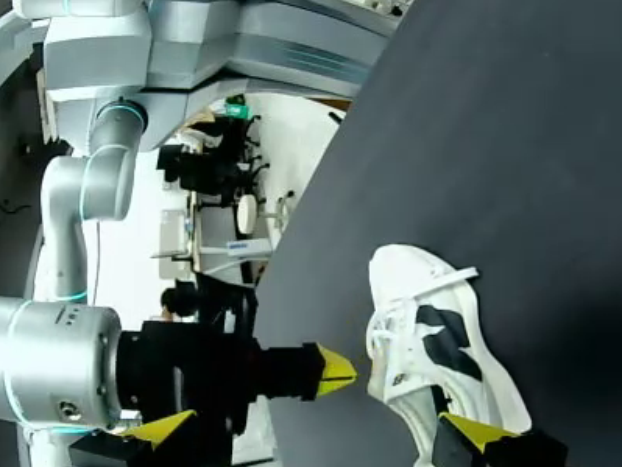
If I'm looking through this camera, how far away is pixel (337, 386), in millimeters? I'd say 262mm.
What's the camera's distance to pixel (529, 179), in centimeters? 27.3cm or so.
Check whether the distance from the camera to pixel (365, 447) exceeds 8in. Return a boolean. true
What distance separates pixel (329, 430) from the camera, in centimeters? Around 59.2cm.
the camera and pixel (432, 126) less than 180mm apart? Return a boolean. false
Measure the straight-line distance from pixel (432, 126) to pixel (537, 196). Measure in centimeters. About 18.0cm apart.
